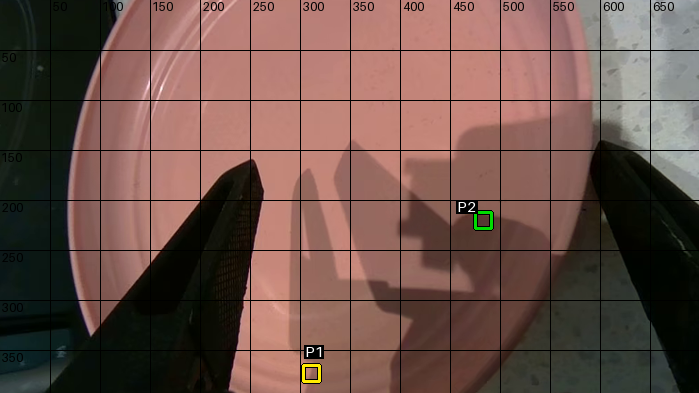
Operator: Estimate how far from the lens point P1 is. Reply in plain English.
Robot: Roughly 14.4 cm.
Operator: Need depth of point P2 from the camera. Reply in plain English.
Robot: About 12.4 cm from the camera.
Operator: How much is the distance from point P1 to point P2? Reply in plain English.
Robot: Close to 7.2 cm.
